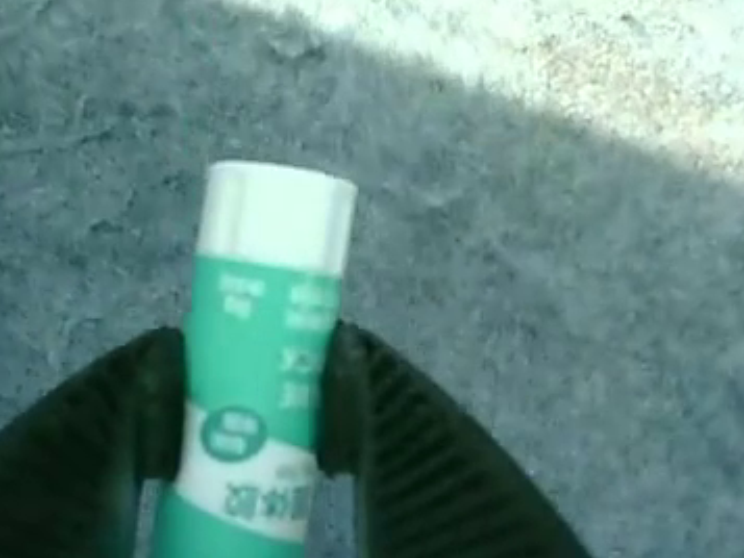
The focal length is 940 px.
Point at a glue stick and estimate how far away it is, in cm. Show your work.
Position in the image: (267, 284)
Opposite edges: (184, 416), (316, 434)
Size in the image = √((316 - 184)² + (434 - 416)²) = 133 px
True size ≈ 1.8 cm
Depth = focal length · true size / size in the image = 940 · 1.8 / 133 = 12.7 cm
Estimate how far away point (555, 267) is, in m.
0.24
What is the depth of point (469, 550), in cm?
8.9
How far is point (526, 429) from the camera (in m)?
0.25
